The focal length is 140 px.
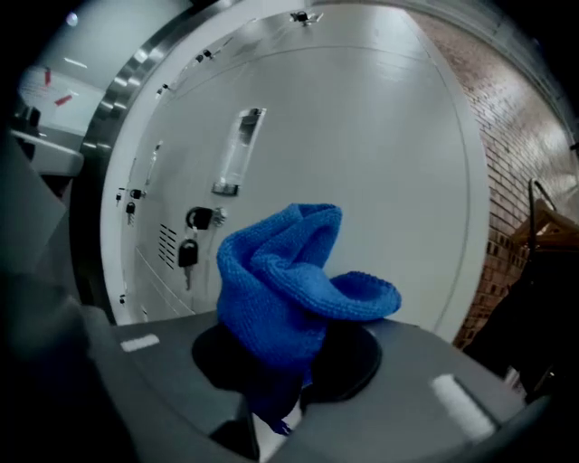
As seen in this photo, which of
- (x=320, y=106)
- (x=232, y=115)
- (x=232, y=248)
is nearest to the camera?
(x=232, y=248)

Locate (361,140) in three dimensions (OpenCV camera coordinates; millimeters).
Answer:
(57, -73, 92)

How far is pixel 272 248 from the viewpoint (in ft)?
0.22

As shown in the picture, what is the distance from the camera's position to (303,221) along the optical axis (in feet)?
0.25

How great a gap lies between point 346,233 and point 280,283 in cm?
6.3

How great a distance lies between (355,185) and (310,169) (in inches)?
1.49

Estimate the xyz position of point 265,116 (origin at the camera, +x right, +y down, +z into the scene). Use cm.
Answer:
(-2.7, -12.4, 12.0)

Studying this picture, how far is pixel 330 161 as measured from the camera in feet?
0.33

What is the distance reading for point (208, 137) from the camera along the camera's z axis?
0.15 meters

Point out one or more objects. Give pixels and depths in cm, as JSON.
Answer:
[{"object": "key", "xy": [188, 254], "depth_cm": 10.6}, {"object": "cloth", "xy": [287, 287], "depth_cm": 5.4}, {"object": "door", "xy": [363, 155], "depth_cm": 9.1}]

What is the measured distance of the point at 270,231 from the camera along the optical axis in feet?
0.24

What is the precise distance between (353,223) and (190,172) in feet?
0.69

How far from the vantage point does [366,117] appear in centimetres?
8.9

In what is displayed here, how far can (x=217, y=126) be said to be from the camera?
0.14 metres

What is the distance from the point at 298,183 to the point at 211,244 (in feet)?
0.37

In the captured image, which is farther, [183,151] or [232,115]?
[183,151]

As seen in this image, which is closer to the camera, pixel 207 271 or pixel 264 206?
pixel 264 206

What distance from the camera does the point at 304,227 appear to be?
0.07 metres
